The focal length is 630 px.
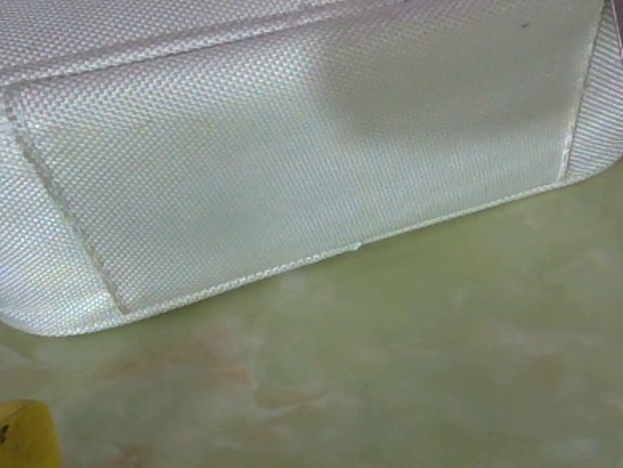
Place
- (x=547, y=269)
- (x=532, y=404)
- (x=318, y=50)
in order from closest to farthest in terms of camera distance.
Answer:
1. (x=318, y=50)
2. (x=532, y=404)
3. (x=547, y=269)

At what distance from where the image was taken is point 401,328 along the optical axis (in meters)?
0.20

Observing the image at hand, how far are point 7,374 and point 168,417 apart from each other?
0.190 ft

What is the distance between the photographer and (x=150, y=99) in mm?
152

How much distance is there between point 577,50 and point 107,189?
0.446ft

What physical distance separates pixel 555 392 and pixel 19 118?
157 millimetres

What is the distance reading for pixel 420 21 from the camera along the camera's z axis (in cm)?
15.6

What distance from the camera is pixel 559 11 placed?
16.3 cm

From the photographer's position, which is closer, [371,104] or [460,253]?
[371,104]

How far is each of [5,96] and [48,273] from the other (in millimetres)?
59

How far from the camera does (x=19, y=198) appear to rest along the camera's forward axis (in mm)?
166

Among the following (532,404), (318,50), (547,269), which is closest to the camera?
(318,50)

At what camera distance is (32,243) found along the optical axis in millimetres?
179

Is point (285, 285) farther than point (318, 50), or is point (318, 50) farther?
point (285, 285)

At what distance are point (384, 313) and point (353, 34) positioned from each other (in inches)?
3.53

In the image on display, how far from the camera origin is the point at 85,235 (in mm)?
179

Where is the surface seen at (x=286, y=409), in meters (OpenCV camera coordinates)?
(-0.007, 0.051, 0.185)

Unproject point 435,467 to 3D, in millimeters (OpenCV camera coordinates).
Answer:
(33, 62, 168)

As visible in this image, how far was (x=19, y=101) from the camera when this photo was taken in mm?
148

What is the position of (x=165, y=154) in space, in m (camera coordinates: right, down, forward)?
(-0.037, -0.021, 0.164)

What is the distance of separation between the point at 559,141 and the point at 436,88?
5.5 centimetres

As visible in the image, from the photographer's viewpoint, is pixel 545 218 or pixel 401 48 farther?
pixel 545 218

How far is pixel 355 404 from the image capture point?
0.18m
